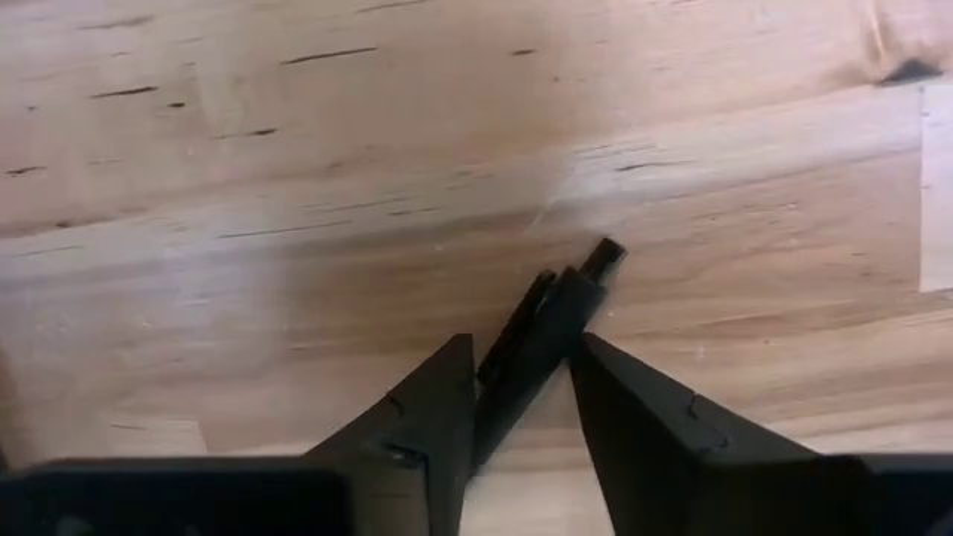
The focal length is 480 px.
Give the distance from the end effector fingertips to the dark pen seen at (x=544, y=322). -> The gap from the gripper tips to the dark pen seen at (x=544, y=322) is around 0.010m.
